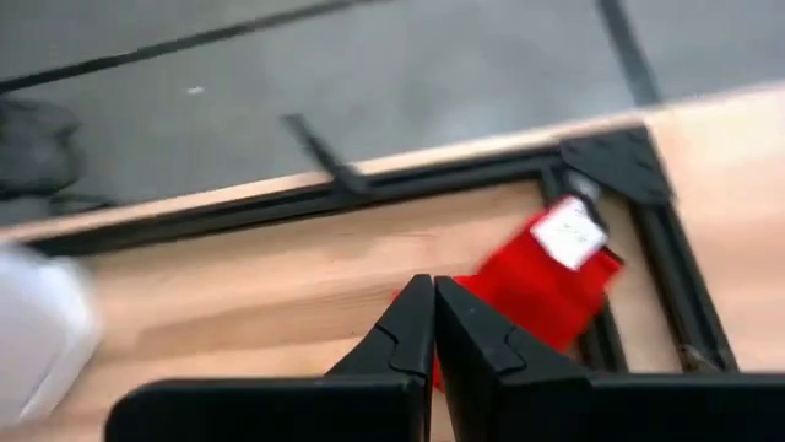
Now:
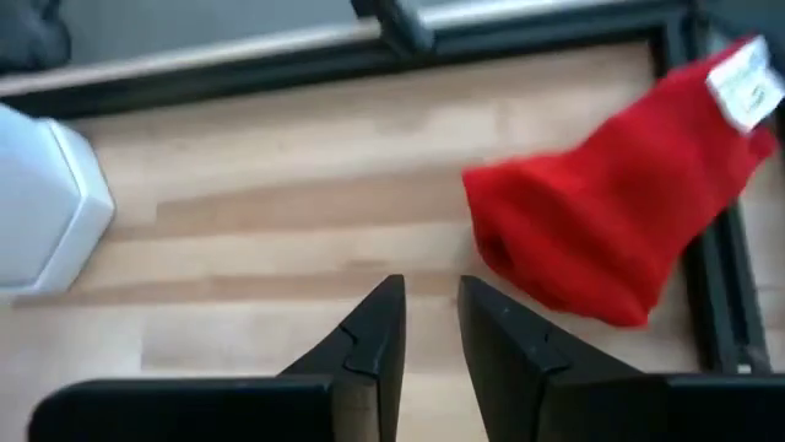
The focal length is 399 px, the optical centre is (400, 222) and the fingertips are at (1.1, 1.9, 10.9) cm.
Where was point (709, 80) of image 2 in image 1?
[538, 234]
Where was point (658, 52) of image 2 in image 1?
[542, 188]
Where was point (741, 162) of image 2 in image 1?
[591, 281]
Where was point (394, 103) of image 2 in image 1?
[340, 236]
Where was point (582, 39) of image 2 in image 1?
[480, 183]
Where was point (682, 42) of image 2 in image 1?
[557, 182]
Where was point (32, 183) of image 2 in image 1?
[30, 321]
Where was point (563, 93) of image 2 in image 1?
[472, 224]
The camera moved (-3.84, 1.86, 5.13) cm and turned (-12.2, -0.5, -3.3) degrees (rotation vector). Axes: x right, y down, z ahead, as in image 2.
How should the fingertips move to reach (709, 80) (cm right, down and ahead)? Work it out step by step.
In image 1: (538, 234)
Lens distortion: small
Without the rotation = (538, 234) rotated by (12.2, 0.5, 3.3) degrees = (545, 156)
Disparity in x = 545 - 709 = -164 px
Pixels from centre = 545 - 400 = 145 px
Depth = (focal length × move right - pixels from centre × move ahead) / disparity = (399 × (-3.84) - 145 × 5.13) / (-164) = (-1532.16 - 743.85) / (-164) = -2276.01 / (-164) = 13.9 cm
Right of the camera = (x - centre x) × depth / focal length = (709 - 400) × 13.9 / 399 = 10.8 cm
Down from the camera = (y - centre y) × depth / focal length = (80 - 222) × 13.9 / 399 = -4.9 cm
From the fingertips = (right, down, depth) - fingertips = (10.8, -4.9, 13.9) - (1.1, 1.9, 10.9) = (9.7, -6.8, 3.0) cm
Between the fingers? no
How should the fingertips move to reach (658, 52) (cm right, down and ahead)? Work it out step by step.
In image 1: (542, 188)
Lens distortion: small
Without the rotation = (542, 188) rotated by (12.2, 0.5, 3.3) degrees = (556, 108)
Disparity in x = 556 - 658 = -102 px
Pixels from centre = 556 - 400 = 156 px
Depth = (focal length × move right - pixels from centre × move ahead) / disparity = (399 × (-3.84) - 156 × 5.13) / (-102) = (-1532.16 - 800.28) / (-102) = -2332.44 / (-102) = 22.9 cm
Right of the camera ≈ 15.0 cm
Down from the camera ≈ -9.8 cm
From the fingertips = (right, down, depth) - fingertips = (15.0, -9.8, 22.9) - (1.1, 1.9, 10.9) = (13.9, -11.7, 12.0) cm
Between the fingers? no
